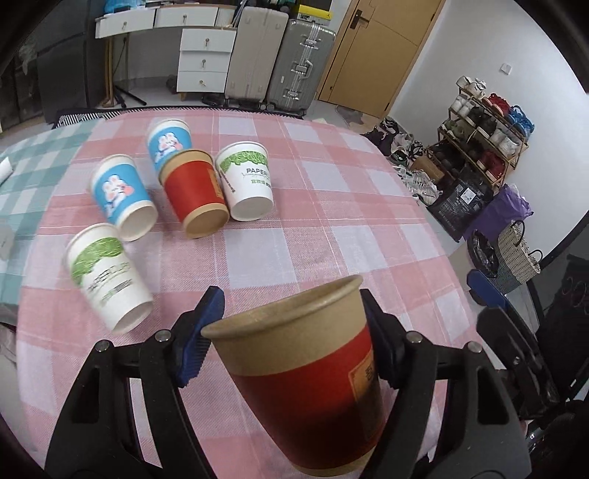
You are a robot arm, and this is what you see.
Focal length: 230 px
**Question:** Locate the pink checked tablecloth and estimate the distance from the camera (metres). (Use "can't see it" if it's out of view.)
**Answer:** (331,206), 0.424 m

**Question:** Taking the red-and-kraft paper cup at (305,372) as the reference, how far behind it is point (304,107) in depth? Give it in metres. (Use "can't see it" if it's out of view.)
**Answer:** The depth gap between the red-and-kraft paper cup at (305,372) and the farther point (304,107) is 1.645 m.

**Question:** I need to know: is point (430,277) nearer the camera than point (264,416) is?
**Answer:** no

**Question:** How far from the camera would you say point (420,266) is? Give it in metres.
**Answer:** The image puts point (420,266) at a depth of 0.417 m.

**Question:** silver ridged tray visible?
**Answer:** no

